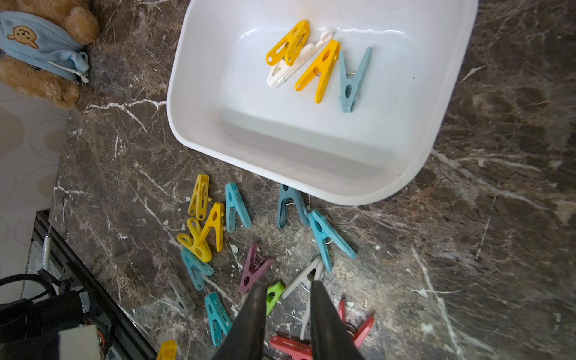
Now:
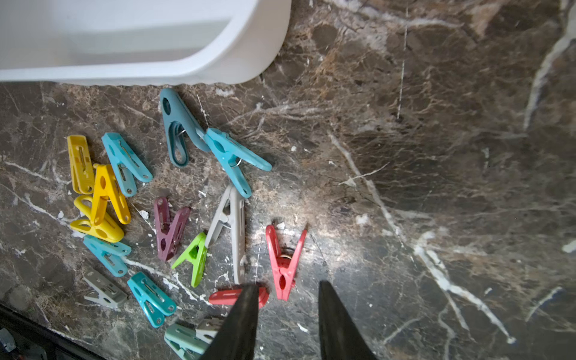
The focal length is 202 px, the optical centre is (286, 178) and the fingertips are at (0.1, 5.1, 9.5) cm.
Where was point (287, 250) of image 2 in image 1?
[351, 326]
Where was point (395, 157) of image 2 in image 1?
[469, 288]
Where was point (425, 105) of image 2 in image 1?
[503, 257]
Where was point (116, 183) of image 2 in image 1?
[224, 220]
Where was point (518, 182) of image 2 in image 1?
out of view
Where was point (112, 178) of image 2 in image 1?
[221, 215]
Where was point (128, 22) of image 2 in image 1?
[272, 115]
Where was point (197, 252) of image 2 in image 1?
[273, 298]
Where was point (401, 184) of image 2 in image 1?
[470, 313]
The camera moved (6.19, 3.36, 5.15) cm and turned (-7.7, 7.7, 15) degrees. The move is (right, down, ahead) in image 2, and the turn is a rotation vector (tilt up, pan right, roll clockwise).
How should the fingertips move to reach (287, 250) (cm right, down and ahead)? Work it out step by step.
Same point in image 1: (351, 326)
Lens distortion: small
With the camera's turn undone = (351, 326) rotated by (7.7, -7.7, -15) degrees = (347, 268)
Parallax in x = 347 − 287 = 60 px
Pixels from centre = 347 − 286 = 61 px
Depth = (focal length × move right − pixels from centre × move ahead) ÷ parallax = (202 × 6.19 − 61 × 5.15) ÷ 60 = (1250.38 − 314.15) ÷ 60 = 936.23 ÷ 60 = 15.6 cm
Right of the camera ≈ 0.1 cm
Down from the camera ≈ 5.2 cm
From the fingertips = (right, down, depth) − fingertips = (0.1, 5.2, 15.6) − (0.1, 5.1, 9.5) = (0.0, 0.1, 6.1) cm
Between the fingers? no
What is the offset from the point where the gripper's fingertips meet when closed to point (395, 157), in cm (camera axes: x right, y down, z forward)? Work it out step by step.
Same point in image 1: (469, 288)
Lens distortion: small, but non-square pixels can throw off triangulation
Depth ≈ 13.1 cm
Right of the camera = (x − centre x) × depth ÷ focal length = (395 − 286) × 13.1 ÷ 202 = 7.1 cm
Down from the camera = (y − centre y) × depth ÷ focal length = (157 − 178) × 13.1 ÷ 202 = -1.4 cm
From the fingertips = (right, down, depth) − fingertips = (7.1, -1.4, 13.1) − (0.1, 5.1, 9.5) = (7.0, -6.5, 3.6) cm
Between the fingers? no
